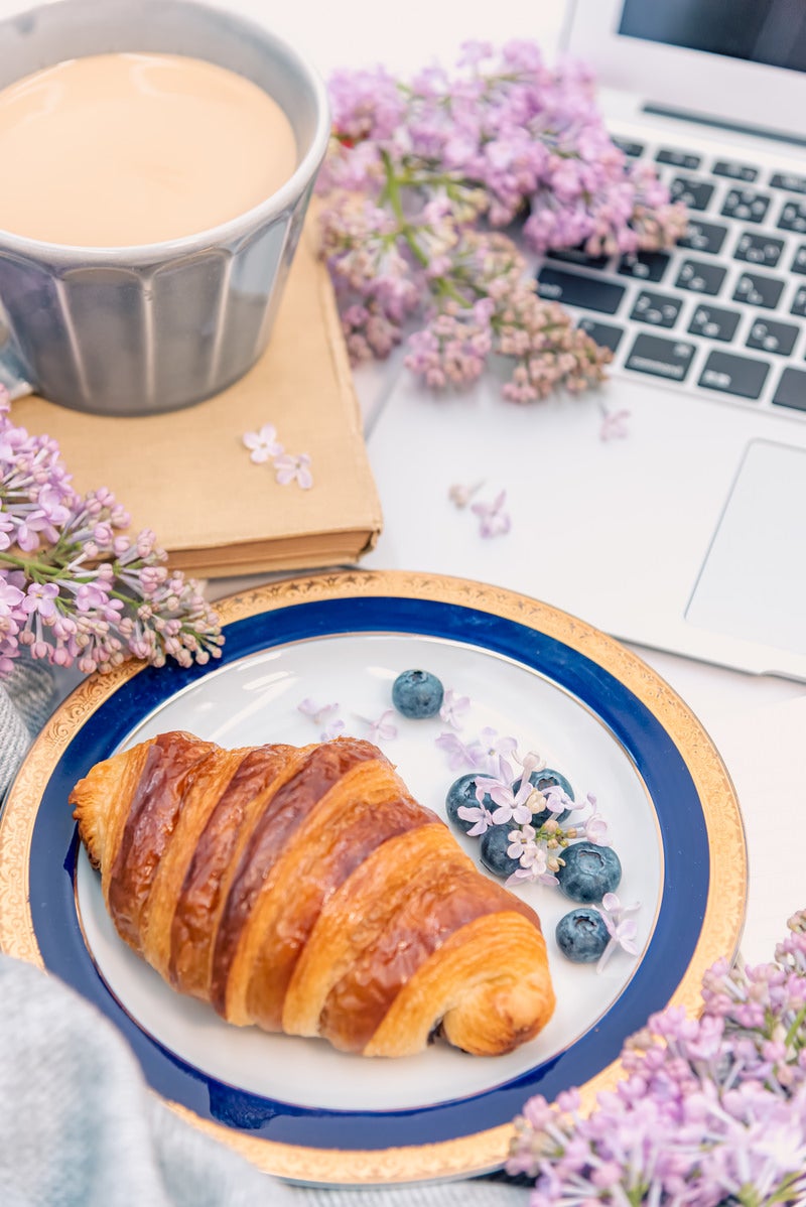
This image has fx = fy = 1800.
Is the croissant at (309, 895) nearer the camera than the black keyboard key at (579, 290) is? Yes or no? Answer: yes
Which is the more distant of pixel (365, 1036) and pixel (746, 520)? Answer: pixel (746, 520)
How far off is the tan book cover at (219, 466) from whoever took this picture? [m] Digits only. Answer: 0.553
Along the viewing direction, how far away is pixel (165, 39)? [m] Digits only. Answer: 0.548
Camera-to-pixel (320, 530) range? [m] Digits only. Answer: 0.539
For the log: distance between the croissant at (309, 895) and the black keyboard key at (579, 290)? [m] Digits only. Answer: 0.255
